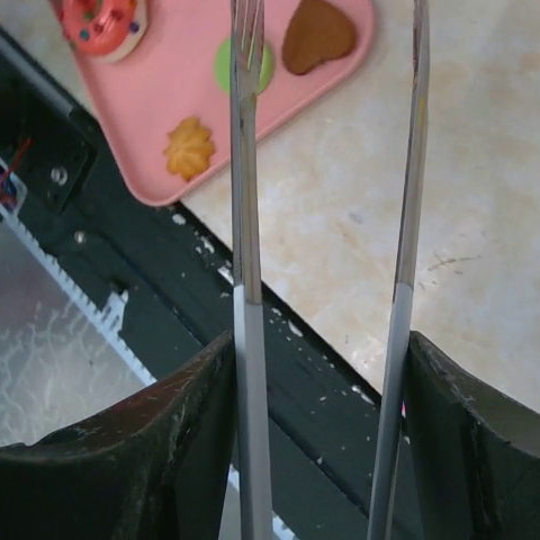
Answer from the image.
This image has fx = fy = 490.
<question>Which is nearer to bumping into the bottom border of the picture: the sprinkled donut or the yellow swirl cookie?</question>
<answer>the yellow swirl cookie</answer>
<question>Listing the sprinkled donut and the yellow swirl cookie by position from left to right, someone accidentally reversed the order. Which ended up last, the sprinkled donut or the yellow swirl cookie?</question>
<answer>the sprinkled donut</answer>
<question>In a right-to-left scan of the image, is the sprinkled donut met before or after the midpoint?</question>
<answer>after</answer>
